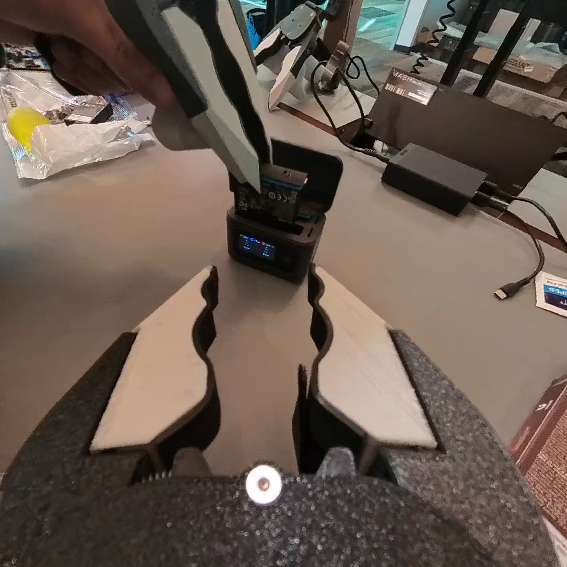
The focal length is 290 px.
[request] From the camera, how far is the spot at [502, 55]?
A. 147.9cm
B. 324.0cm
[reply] A
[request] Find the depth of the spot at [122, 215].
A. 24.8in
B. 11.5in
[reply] B
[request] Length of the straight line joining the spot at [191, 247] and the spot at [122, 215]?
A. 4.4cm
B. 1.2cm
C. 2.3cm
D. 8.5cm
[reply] D
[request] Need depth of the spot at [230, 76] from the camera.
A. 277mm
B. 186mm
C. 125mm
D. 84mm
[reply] B
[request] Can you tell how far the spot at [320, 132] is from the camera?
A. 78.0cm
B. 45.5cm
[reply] B
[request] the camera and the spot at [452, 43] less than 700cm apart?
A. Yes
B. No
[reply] A
